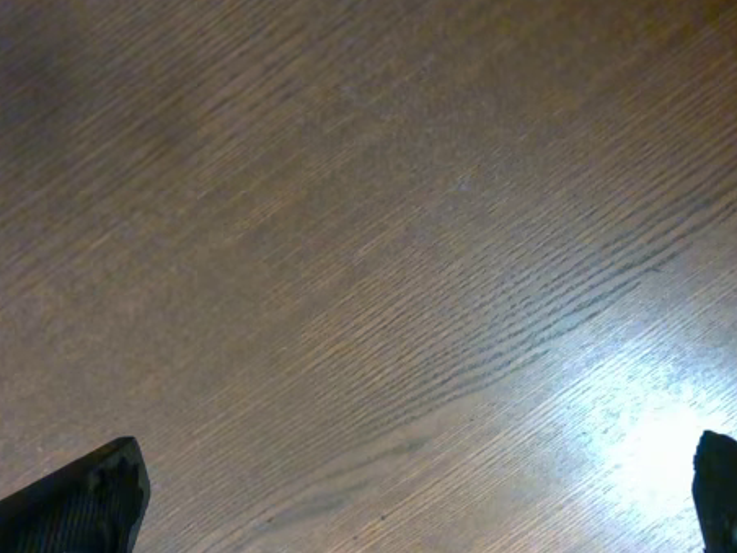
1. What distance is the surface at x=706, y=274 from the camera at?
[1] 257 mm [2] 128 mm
1
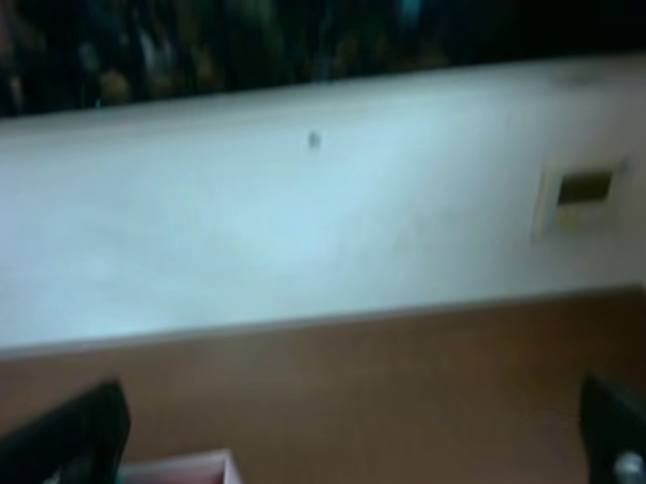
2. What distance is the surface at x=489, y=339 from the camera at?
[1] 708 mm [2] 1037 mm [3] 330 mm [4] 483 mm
1
